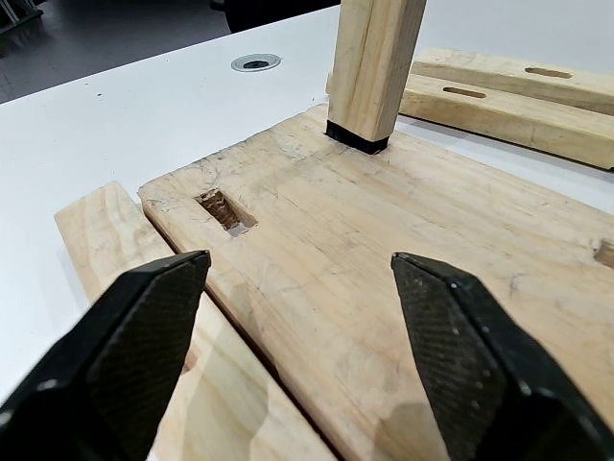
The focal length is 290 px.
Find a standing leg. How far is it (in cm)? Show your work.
Pixel: (372, 67)
Edge pixels: (334, 61), (407, 79)
Span in the image = √((407 - 334)² + (79 - 61)²) = 75 px
Actual span ≈ 3.9 cm
Distance = focal length · actual span / span in the image = 290 · 3.9 / 75 = 15.1 cm
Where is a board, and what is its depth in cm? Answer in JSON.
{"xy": [385, 249], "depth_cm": 11.9}
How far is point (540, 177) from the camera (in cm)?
18.7
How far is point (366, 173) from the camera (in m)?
0.15
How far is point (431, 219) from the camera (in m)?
0.13
